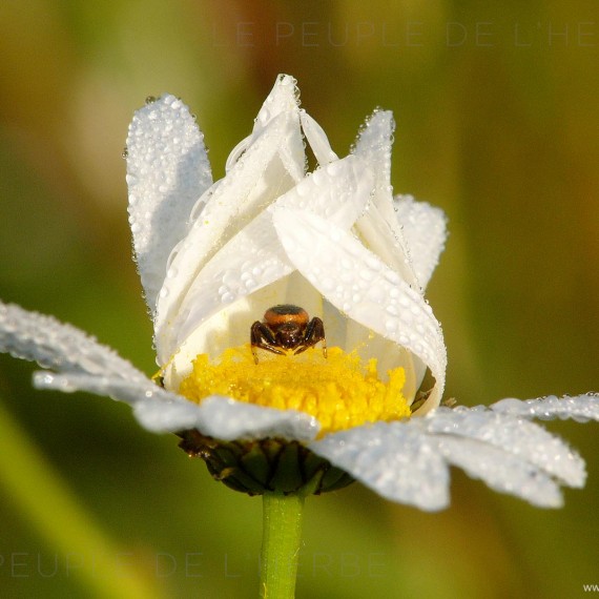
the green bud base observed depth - 98 millimeters
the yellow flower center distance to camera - 105 millimeters
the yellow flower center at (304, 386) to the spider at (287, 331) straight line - 5 millimeters
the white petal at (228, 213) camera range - 108 millimeters
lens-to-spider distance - 108 millimeters
